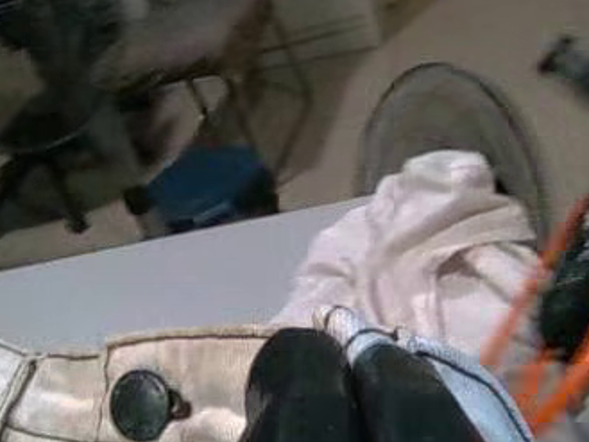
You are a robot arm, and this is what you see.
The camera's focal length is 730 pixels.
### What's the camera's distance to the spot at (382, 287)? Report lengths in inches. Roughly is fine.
17 inches

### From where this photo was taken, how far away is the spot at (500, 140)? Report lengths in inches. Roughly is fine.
40 inches

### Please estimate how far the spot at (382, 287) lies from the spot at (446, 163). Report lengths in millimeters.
101 millimeters

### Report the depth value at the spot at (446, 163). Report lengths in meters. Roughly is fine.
0.48 meters

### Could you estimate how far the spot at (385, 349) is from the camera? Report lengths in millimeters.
87 millimeters

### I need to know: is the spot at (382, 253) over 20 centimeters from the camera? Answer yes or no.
yes

